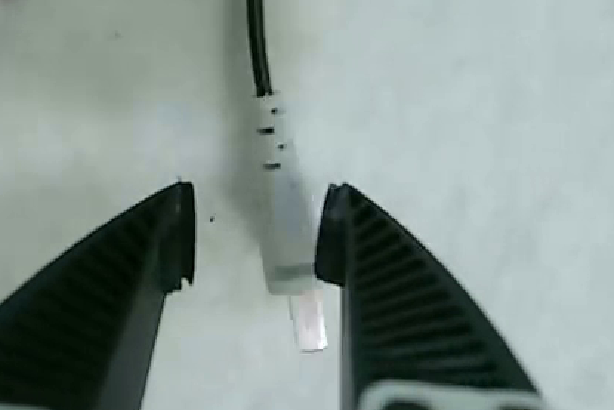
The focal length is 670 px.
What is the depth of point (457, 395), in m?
0.079
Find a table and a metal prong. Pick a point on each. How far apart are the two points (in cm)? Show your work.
Table: at (524, 141), depth ≈ 14.7 cm
Metal prong: at (304, 327), depth ≈ 15.2 cm
Offset in the image plane ≈ 6.4 cm
Depth offset = 15.2 − 14.7 = 0.5 cm
Distance = √(offset in the image plane² + depth offset²) = √(6.4² + 0.5²) = 6.4 cm
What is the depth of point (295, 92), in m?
0.142
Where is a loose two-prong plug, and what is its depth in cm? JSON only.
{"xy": [283, 213], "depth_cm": 14.5}
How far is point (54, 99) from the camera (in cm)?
14.1
